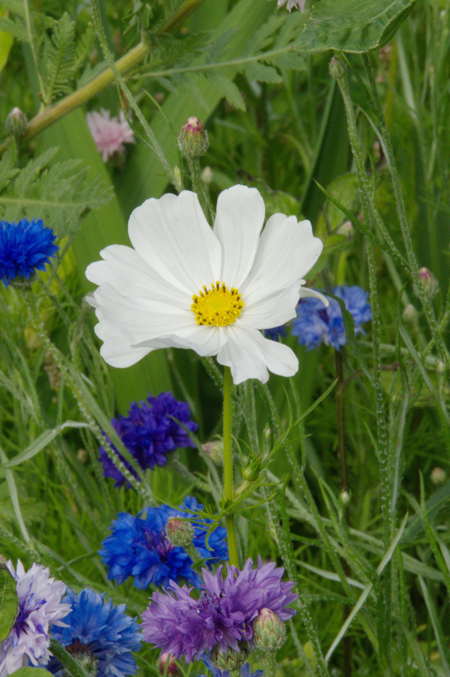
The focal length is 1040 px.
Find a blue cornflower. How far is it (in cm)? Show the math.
Pixel: (155, 548)
Opposite edges: (100, 553), (224, 539)
Apparent size = sqrt((224 - 100)^2 + (553 - 539)^2) = 125 px
Actual size ≈ 4.3 cm
Depth = focal length * actual size / apparent size = 1040 * 4.3 / 125 = 35.8 cm
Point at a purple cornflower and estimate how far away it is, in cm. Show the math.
Pixel: (216, 610)
Opposite edges: (143, 637), (292, 583)
Apparent size = sqrt((292 - 143)^2 + (637 - 583)^2) = 158 px
Actual size ≈ 4.4 cm
Depth = focal length * actual size / apparent size = 1040 * 4.4 / 158 = 29.0 cm
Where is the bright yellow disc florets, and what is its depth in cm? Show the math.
Pixel: (217, 305)
Opposite edges: (191, 310), (242, 300)
Apparent size = sqrt((242 - 191)^2 + (310 - 300)^2) = 52 px
Actual size ≈ 1.6 cm
Depth = focal length * actual size / apparent size = 1040 * 1.6 / 52 = 32.0 cm
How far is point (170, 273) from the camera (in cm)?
33.5
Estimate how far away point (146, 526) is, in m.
0.351
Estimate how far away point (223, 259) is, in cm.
33.7
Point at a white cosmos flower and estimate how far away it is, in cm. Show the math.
Pixel: (203, 283)
Opposite edges: (88, 299), (311, 266)
Apparent size = sqrt((311 - 88)^2 + (299 - 266)^2) = 225 px
Actual size ≈ 7.1 cm
Depth = focal length * actual size / apparent size = 1040 * 7.1 / 225 = 32.8 cm
